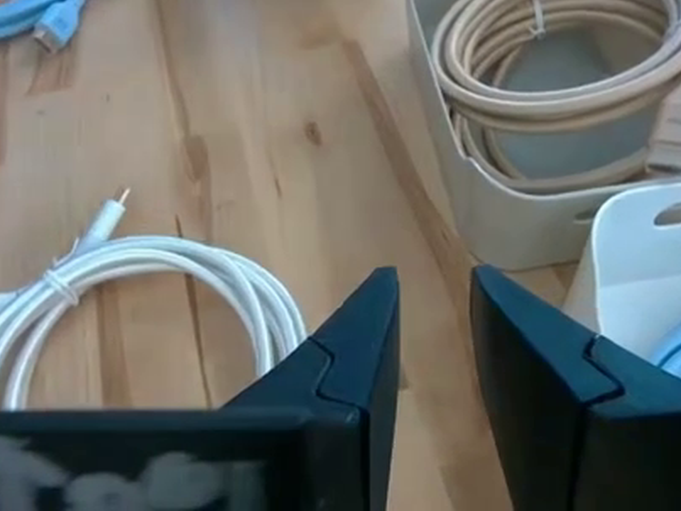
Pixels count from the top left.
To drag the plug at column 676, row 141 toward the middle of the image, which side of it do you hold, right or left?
left
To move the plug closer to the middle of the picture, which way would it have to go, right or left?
left
